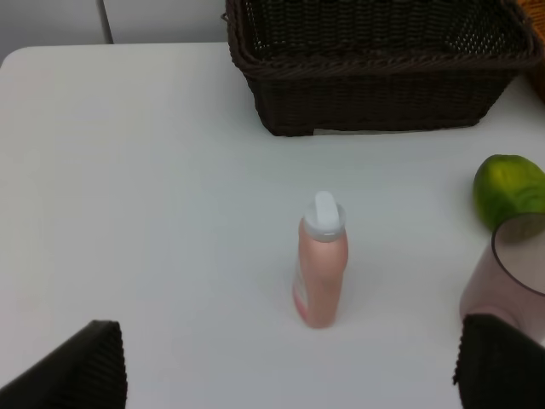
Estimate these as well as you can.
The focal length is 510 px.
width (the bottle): 0.033 metres.
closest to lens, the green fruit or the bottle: The bottle.
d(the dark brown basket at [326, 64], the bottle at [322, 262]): 0.196 metres.
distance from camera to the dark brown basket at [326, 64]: 0.452 metres.
